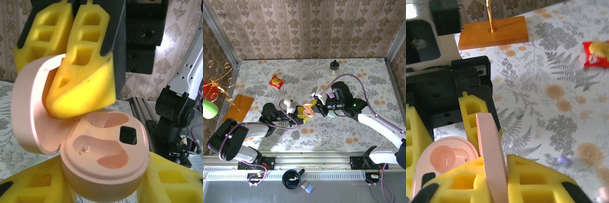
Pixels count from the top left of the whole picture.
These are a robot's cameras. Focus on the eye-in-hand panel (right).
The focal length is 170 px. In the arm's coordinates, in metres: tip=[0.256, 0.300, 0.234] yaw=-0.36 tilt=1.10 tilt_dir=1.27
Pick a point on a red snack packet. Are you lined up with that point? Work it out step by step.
Red snack packet: at (600, 53)
Spot straight below the gripper: (499, 163)
Error right in the picture ≈ 0.223 m
Error up in the picture ≈ 0.298 m
Picture right, in the arm's axes = (cos(yaw), sin(yaw)) = (cos(-0.36), sin(-0.36)) = (0.936, -0.352)
Picture up, in the arm's axes = (-sin(yaw), cos(yaw)) = (0.352, 0.936)
Move = error right × picture right + error up × picture up = 0.223 × (0.936, -0.352) + 0.298 × (0.352, 0.936) = (0.314, 0.200) m
Target = tip + move = (0.256, 0.300) + (0.314, 0.200) = (0.570, 0.500) m
Distance to move = √(0.314² + 0.200²) = 0.372 m
Lined up (within 0.02 m)? 0.372 ≥ 0.02, so no
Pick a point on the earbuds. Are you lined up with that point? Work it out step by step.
Earbuds: at (565, 160)
Spot straight below the gripper: (499, 163)
Error right in the picture ≈ 0.088 m
Error up in the picture ≈ 0.062 m
Picture right, in the arm's axes = (cos(yaw), sin(yaw)) = (cos(-0.36), sin(-0.36)) = (0.936, -0.352)
Picture up, in the arm's axes = (-sin(yaw), cos(yaw)) = (0.352, 0.936)
Move = error right × picture right + error up × picture up = 0.088 × (0.936, -0.352) + 0.062 × (0.352, 0.936) = (0.104, 0.027) m
Target = tip + move = (0.256, 0.300) + (0.104, 0.027) = (0.360, 0.327) m
Distance to move = √(0.104² + 0.027²) = 0.107 m
Lined up (within 0.02 m)? 0.107 ≥ 0.02, so no
